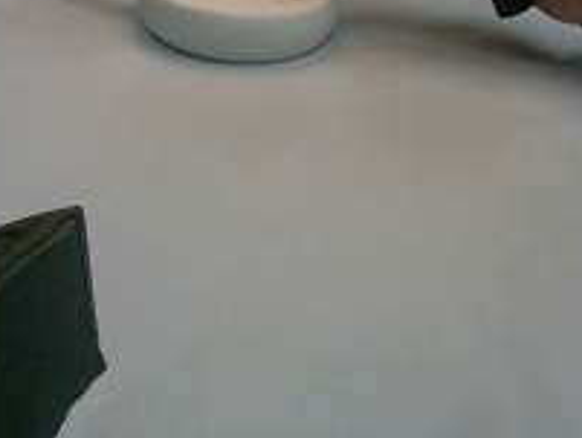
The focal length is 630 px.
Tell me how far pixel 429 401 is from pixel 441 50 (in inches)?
10.36

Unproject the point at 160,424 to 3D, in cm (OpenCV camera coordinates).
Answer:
(-3.6, 5.7, 17.8)

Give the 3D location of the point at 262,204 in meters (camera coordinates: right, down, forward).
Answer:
(-0.011, -0.006, 0.258)

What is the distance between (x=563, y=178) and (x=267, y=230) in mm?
144

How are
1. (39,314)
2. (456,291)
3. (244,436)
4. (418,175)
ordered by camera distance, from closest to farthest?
(39,314) → (244,436) → (456,291) → (418,175)

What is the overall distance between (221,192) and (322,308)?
74mm

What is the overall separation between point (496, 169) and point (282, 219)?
0.358ft

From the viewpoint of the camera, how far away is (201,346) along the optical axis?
0.654 feet

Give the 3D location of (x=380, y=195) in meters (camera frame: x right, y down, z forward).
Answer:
(0.039, -0.010, 0.267)

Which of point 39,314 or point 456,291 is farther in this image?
point 456,291

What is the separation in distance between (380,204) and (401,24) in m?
0.20

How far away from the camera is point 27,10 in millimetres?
393

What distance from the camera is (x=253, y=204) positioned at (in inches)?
10.13

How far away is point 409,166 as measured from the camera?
285 mm

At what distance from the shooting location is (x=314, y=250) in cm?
23.7

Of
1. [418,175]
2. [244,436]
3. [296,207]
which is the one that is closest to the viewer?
[244,436]

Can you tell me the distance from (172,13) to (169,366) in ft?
0.72

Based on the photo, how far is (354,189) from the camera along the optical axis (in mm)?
268

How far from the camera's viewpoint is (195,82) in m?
0.34

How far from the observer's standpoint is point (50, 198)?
253mm

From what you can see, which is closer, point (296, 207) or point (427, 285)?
point (427, 285)

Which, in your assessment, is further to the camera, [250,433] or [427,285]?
[427,285]

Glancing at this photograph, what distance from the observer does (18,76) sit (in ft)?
1.08
